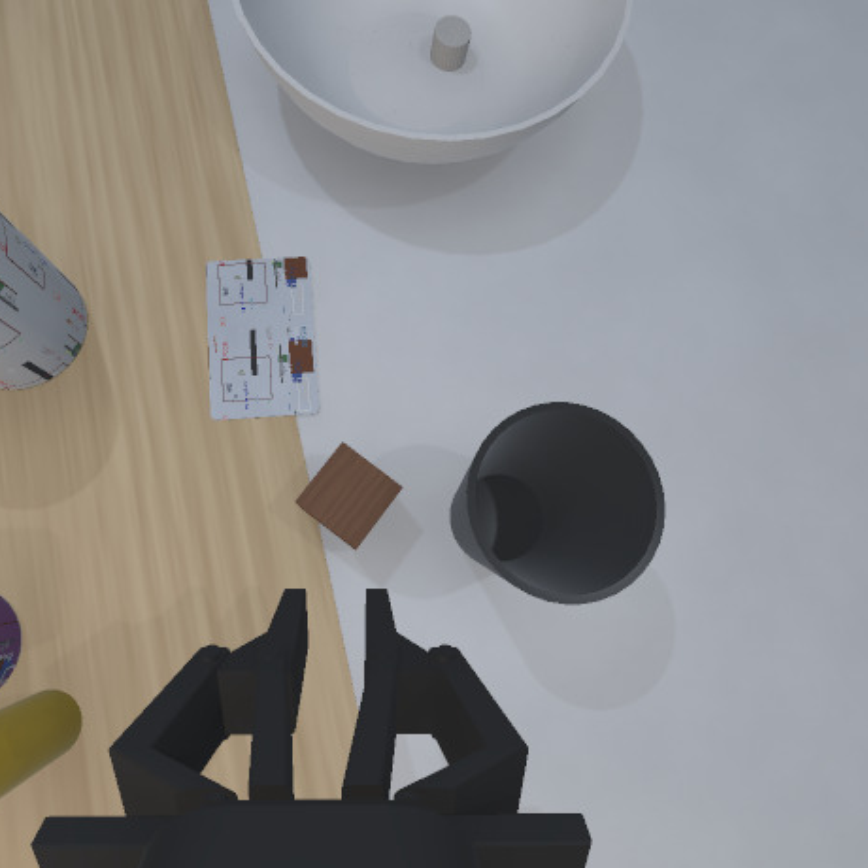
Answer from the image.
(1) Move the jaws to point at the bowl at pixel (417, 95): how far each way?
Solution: Right by 1 inch, up by 7 inches.
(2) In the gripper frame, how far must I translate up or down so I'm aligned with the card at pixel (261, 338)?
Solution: Up by 2 inches.
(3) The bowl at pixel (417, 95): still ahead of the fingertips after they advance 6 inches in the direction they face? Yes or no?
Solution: Yes.
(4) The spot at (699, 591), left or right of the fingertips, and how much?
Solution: Right by 7 inches.
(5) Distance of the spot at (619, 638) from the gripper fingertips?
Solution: 7 inches.
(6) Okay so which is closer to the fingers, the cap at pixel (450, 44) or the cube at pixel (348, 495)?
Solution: The cube.
